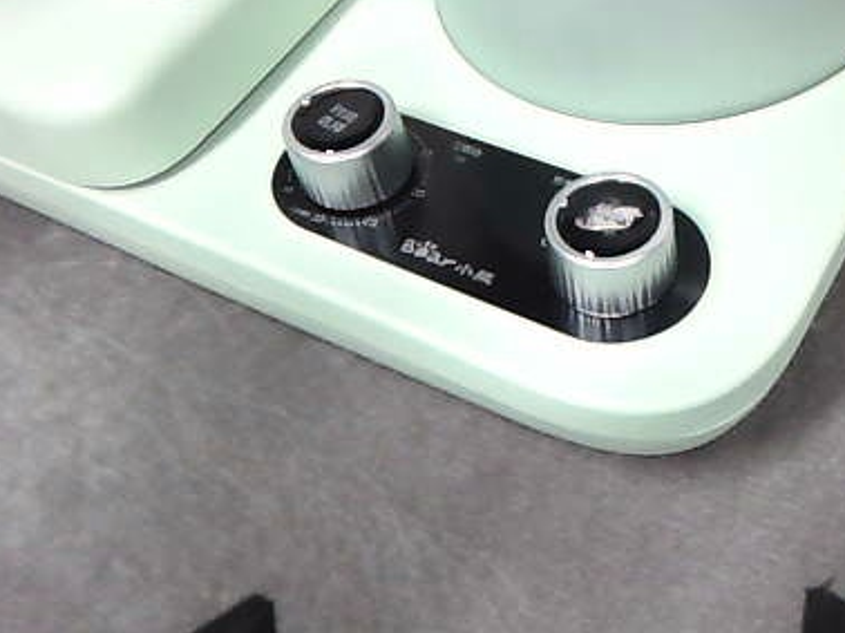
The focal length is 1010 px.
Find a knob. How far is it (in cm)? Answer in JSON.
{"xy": [347, 142], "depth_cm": 28.1}
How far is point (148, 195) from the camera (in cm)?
30.5
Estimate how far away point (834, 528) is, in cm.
28.2
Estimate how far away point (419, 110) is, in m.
0.31
